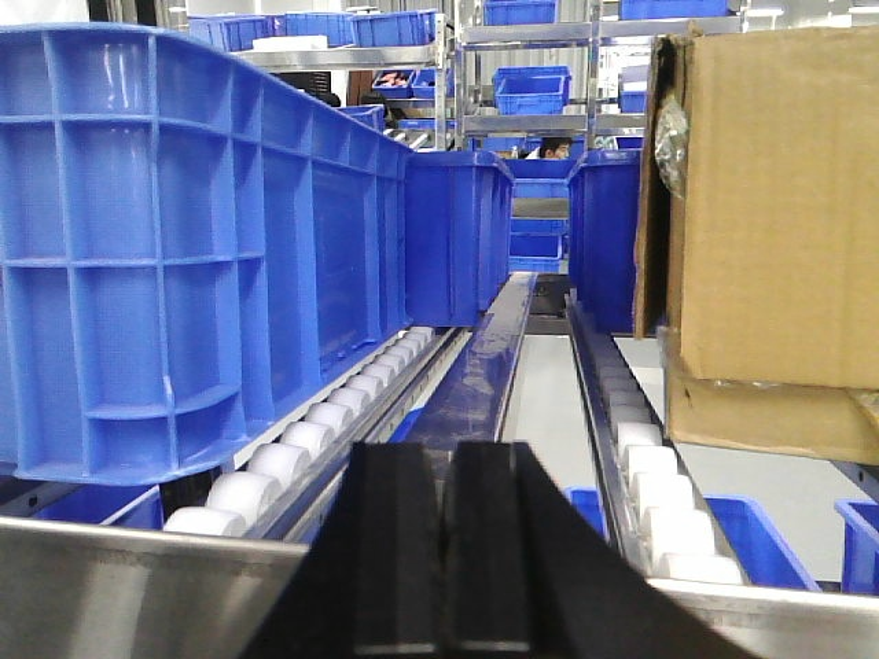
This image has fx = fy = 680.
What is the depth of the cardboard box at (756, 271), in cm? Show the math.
True size ≈ 19.1 cm
Edges: (756, 32), (756, 449)
Apparent size = 449 − 32 = 417 px
Distance from the camera = focal length × true size / apparent size = 680 × 19.1 / 417 = 31.1 cm
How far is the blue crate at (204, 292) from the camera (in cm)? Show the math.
True size ≈ 16.3 cm
Edges: (204, 45), (204, 468)
Apparent size = 468 − 45 = 423 px
Distance from the camera = focal length × true size / apparent size = 680 × 16.3 / 423 = 26.2 cm
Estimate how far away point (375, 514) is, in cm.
9.0
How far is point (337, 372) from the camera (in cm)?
41.9
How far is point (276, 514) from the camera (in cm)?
27.1
